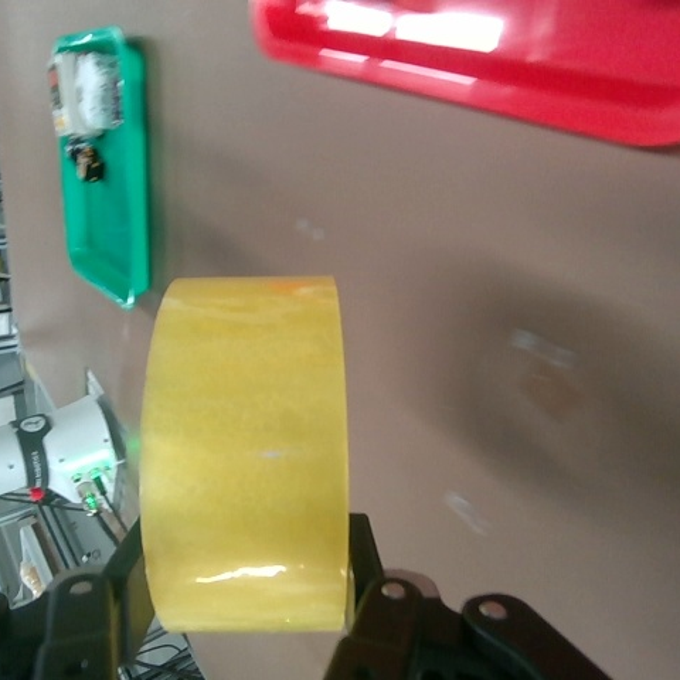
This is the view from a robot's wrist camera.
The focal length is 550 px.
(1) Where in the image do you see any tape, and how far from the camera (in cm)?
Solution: (248,454), 12.4cm
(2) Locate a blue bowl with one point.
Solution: blue bowl not visible
